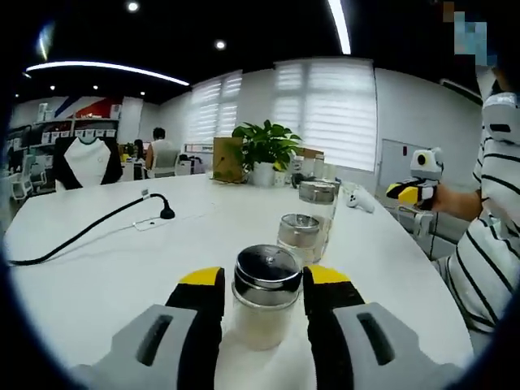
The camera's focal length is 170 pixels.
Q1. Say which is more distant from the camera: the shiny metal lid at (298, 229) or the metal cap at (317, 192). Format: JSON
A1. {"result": "metal cap"}

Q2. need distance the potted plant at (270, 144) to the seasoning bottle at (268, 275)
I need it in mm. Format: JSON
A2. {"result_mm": 837}

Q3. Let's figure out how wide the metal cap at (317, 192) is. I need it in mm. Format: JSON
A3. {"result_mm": 29}

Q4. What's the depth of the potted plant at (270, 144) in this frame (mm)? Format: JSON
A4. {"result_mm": 869}

